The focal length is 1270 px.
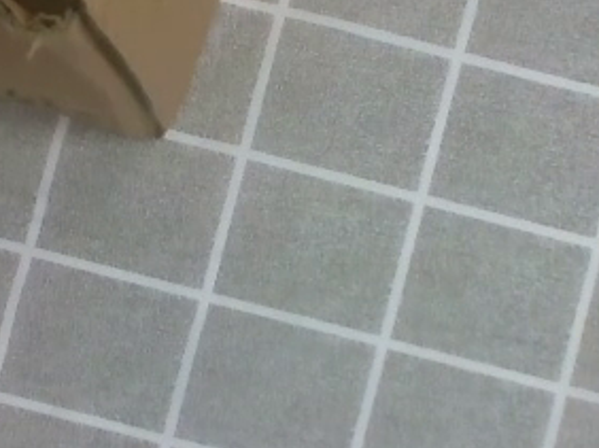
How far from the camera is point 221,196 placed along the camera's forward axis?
337 mm

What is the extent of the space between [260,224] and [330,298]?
2.7 centimetres

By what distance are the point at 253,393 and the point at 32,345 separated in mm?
59

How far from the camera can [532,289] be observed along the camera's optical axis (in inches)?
13.11

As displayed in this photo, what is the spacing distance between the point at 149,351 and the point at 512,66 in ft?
0.398

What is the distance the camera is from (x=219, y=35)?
0.343m

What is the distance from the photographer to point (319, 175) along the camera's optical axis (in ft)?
1.106

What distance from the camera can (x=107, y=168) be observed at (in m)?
0.338

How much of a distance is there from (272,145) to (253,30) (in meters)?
0.031

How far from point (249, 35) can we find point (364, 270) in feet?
0.228

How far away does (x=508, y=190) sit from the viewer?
0.336 meters

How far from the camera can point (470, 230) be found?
0.335m

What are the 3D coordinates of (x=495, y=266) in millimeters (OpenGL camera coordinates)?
(51, -11, -334)

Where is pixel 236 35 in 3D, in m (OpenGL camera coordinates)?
(-0.017, 0.050, -0.342)

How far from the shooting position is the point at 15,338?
0.333 metres

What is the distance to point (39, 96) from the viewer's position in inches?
12.22

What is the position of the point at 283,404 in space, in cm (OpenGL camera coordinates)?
(-0.4, -4.7, -33.0)

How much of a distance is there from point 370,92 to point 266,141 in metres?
0.030
